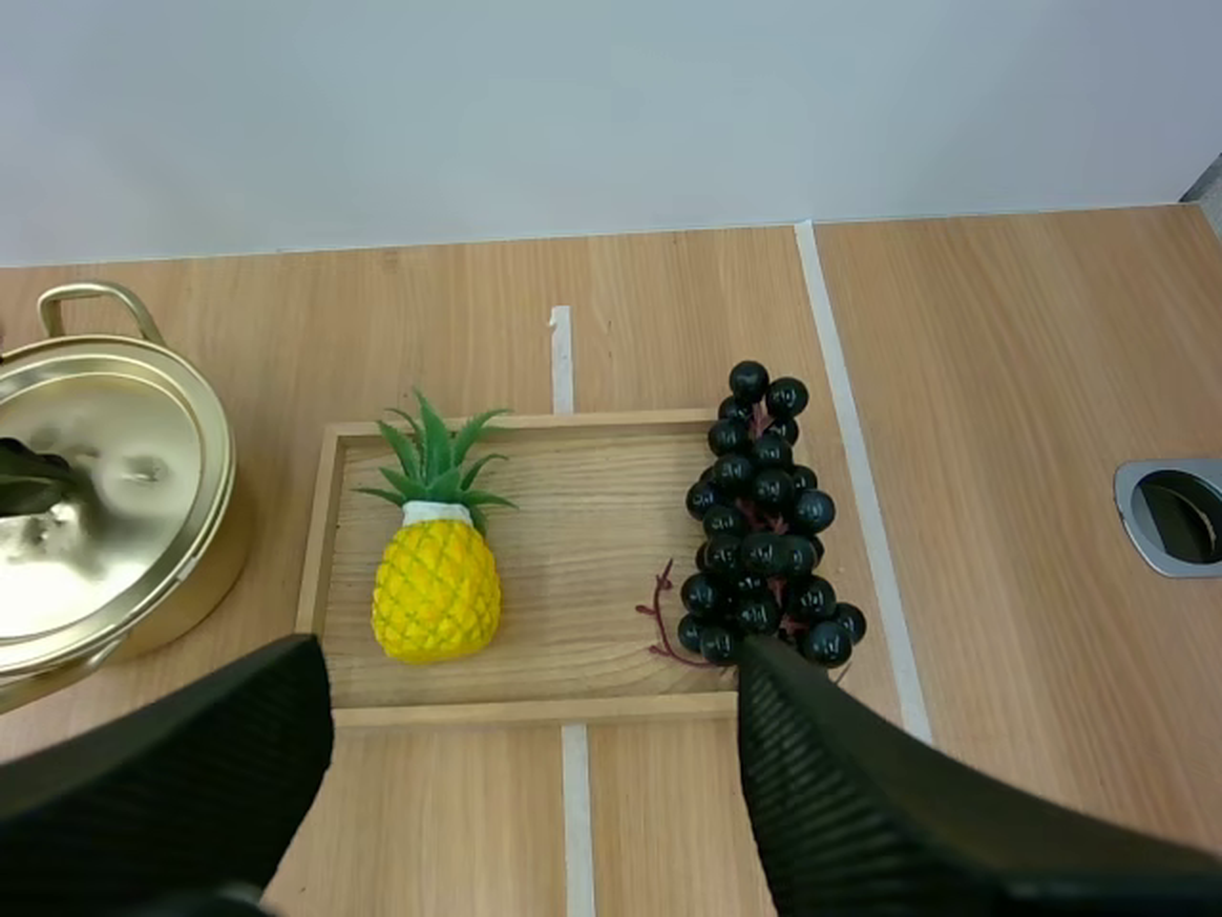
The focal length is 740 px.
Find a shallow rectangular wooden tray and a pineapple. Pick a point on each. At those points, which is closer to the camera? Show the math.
Shallow rectangular wooden tray: pixel (600, 482), depth ≈ 40.2 cm
Pineapple: pixel (440, 583), depth ≈ 32.0 cm
Compare the depths: 32.0 < 40.2
Closer to the camera: pineapple
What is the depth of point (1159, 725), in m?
0.351
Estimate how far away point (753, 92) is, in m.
0.403
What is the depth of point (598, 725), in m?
0.352
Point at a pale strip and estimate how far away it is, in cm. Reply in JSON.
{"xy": [871, 511], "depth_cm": 40.2}
